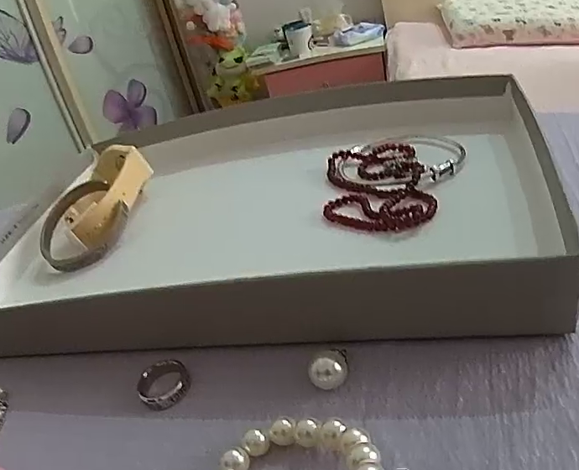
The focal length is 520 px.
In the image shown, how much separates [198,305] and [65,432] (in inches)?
3.17

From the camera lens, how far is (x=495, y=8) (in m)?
1.58

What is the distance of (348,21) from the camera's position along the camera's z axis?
1.97m

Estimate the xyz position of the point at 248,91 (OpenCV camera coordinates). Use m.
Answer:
(-0.176, -0.592, 2.064)

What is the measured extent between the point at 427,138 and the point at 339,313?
17.7 centimetres

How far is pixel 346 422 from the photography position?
0.16m

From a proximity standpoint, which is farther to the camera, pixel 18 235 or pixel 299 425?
pixel 18 235

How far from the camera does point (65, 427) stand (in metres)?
0.19

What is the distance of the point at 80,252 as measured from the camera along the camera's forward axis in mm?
321

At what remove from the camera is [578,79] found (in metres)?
1.19

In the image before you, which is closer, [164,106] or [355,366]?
[355,366]

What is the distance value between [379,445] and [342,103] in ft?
0.84

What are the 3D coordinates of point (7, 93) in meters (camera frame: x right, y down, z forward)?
(-0.775, -0.429, 1.247)

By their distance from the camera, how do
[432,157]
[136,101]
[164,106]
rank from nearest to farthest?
[432,157] < [136,101] < [164,106]

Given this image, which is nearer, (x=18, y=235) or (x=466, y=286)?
(x=466, y=286)

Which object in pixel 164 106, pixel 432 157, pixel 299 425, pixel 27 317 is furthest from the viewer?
pixel 164 106

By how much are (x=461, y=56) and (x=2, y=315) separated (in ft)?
5.04

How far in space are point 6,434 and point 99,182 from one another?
181 mm

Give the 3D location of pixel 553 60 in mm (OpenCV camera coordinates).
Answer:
(741, -562, 1340)

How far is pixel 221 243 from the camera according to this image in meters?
0.27

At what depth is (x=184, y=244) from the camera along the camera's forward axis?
285 millimetres

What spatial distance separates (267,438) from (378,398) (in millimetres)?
39

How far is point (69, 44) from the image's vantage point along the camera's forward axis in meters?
1.48
